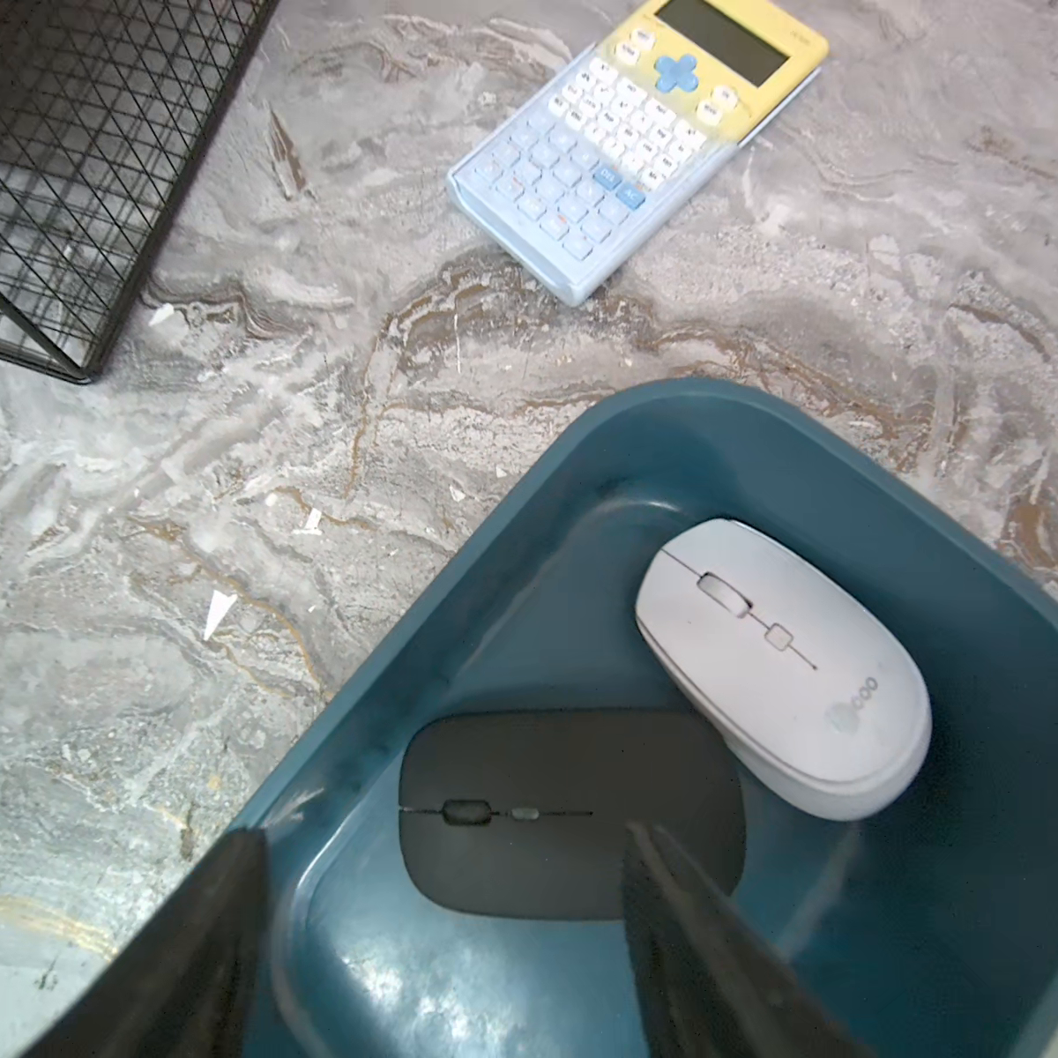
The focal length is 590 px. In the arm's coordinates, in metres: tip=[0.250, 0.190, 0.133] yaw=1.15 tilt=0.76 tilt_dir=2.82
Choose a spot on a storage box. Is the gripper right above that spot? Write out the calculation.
Storage box: at (1027, 588)
Spot straight below the gripper: (479, 789)
Offset right in the picture ≈ 0.144 m
Offset up in the picture ≈ 0.051 m
Picture right, in the arm's axes = (cos(yaw), sin(yaw)) = (cos(1.15), sin(1.15)) = (0.408, 0.913)
Picture up, in the arm's axes = (-sin(yaw), cos(yaw)) = (-0.913, 0.408)
Move = offset right · picture right + offset up · picture up = 0.144 · (0.408, 0.913) + 0.051 · (-0.913, 0.408) = (0.012, 0.152) m
New position = tip + move = (0.250, 0.190) + (0.012, 0.152) = (0.262, 0.342) m
Length of the move = √(0.012² + 0.152²) = 0.152 m
Lined up (within 0.02 m)? 0.152 ≥ 0.02, so no
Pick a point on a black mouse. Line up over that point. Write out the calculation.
Black mouse: at (551, 804)
Spot straight below the gripper: (479, 789)
Offset right in the picture ≈ 0.023 m
Offset up in the picture ≈ -0.004 m
Picture right, in the arm's axes = (cos(yaw), sin(yaw)) = (cos(1.15), sin(1.15)) = (0.408, 0.913)
Picture up, in the arm's axes = (-sin(yaw), cos(yaw)) = (-0.913, 0.408)
Move = offset right · picture right + offset up · picture up = 0.023 · (0.408, 0.913) + (-0.004) · (-0.913, 0.408) = (0.013, 0.019) m
New position = tip + move = (0.250, 0.190) + (0.013, 0.019) = (0.263, 0.209) m
Length of the move = √(0.013² + 0.019²) = 0.023 m
Already lined up (within 0.02 m)? 0.023 ≥ 0.02, so no
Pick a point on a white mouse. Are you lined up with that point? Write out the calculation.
White mouse: at (780, 667)
Spot straight below the gripper: (479, 789)
Offset right in the picture ≈ 0.096 m
Offset up in the picture ≈ 0.035 m
Picture right, in the arm's axes = (cos(yaw), sin(yaw)) = (cos(1.15), sin(1.15)) = (0.408, 0.913)
Picture up, in the arm's axes = (-sin(yaw), cos(yaw)) = (-0.913, 0.408)
Move = offset right · picture right + offset up · picture up = 0.096 · (0.408, 0.913) + 0.035 · (-0.913, 0.408) = (0.007, 0.102) m
New position = tip + move = (0.250, 0.190) + (0.007, 0.102) = (0.257, 0.292) m
Length of the move = √(0.007² + 0.102²) = 0.102 m
Lined up (within 0.02 m)? 0.102 ≥ 0.02, so no
